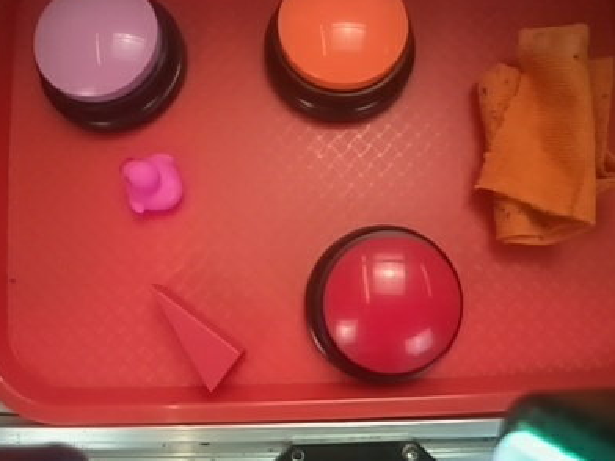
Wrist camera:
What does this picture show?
A red tray holds three round buttons with black bases, a small bright pink toy, a red wedge-shaped block and a folded orange cloth.
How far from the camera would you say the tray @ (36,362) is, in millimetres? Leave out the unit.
284
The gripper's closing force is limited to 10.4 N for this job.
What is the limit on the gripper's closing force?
The closing force is limited to 10.4 N.
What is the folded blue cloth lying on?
The cloth is orange, and it's on a tray.
